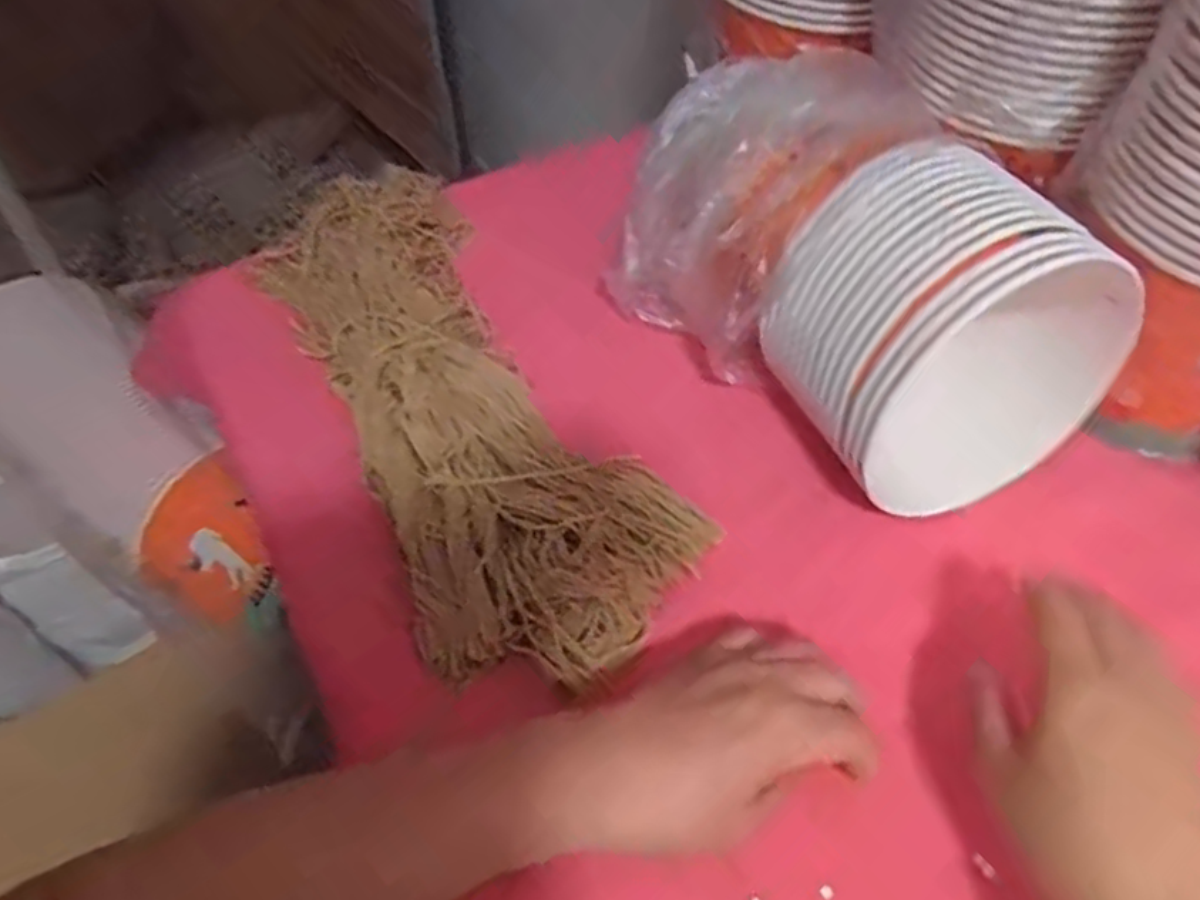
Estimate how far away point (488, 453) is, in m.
0.462
